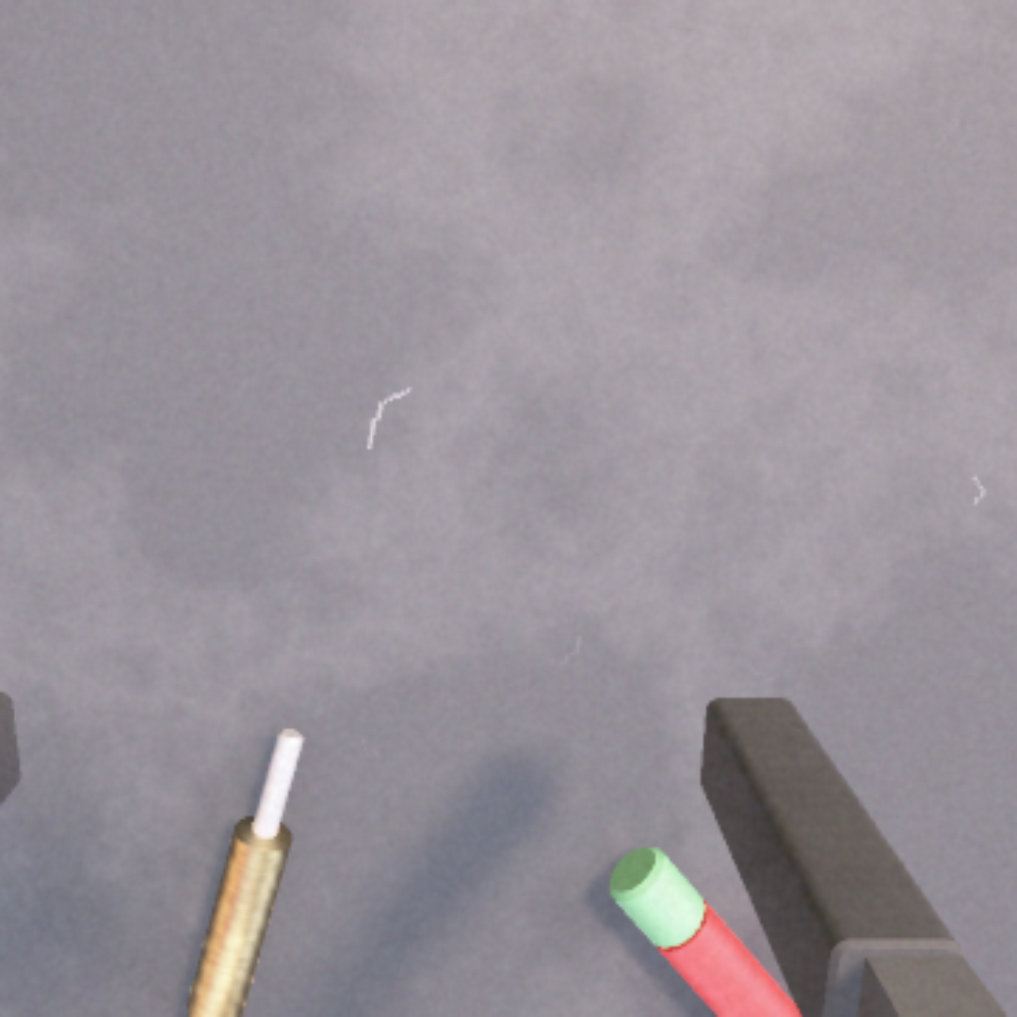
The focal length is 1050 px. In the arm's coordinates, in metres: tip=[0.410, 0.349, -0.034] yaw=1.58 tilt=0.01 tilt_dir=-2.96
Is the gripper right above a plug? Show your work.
Plug: pixel (247, 894)
Spot straight below the gripper: (385, 608)
Error right in the image: about -0.021 m
Error up in the image: about -0.044 m
Image right, in the arm's axes = (cos(yaw), sin(yaw)) = (cos(1.58), sin(1.58)) = (-0.009, 1.000)
Image up, in the arm's axes = (-sin(yaw), cos(yaw)) = (-1.000, -0.009)
Move = error right * image right + error up * image up = -0.021 * (-0.009, 1.000) + (-0.044) * (-1.000, -0.009) = (0.044, -0.021) m
Target = tip + move = (0.410, 0.349) + (0.044, -0.021) = (0.454, 0.328) m
Distance to move = sqrt(0.044^2 + (-0.021)^2) = 0.049 m
Lined up (within 0.02 m)? 0.049 >= 0.02, so no
